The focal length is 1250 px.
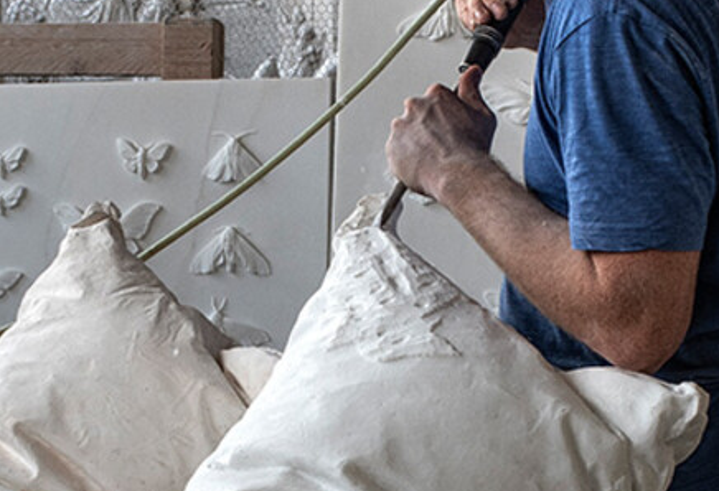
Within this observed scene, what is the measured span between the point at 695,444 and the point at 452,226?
152cm

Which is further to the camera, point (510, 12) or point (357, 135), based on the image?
point (357, 135)

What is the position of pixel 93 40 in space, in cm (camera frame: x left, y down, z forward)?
(63, -49, 295)

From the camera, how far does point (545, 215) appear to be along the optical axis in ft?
3.75

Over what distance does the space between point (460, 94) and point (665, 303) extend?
42 centimetres

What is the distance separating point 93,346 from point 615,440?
63 centimetres

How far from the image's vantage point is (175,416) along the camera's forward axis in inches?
52.9

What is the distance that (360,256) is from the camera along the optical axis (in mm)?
1210

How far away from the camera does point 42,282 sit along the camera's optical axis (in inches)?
60.4

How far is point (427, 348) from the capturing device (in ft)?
3.54

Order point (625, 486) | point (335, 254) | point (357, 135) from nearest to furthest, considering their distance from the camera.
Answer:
point (625, 486), point (335, 254), point (357, 135)

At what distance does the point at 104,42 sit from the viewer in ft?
9.66

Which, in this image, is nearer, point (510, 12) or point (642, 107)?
point (642, 107)

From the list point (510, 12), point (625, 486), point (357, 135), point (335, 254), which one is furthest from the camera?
point (357, 135)

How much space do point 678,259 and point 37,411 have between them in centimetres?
70

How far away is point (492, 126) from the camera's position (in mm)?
1370

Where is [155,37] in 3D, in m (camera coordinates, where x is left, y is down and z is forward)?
(0.47, -0.49, 2.91)

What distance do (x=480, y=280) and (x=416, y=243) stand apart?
0.50 feet

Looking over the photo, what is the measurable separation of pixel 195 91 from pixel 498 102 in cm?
67

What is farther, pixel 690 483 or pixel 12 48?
pixel 12 48

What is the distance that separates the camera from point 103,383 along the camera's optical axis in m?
1.36

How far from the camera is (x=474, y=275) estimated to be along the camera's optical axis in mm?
2533

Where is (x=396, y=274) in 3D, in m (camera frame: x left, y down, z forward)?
(-0.03, 0.03, 1.17)
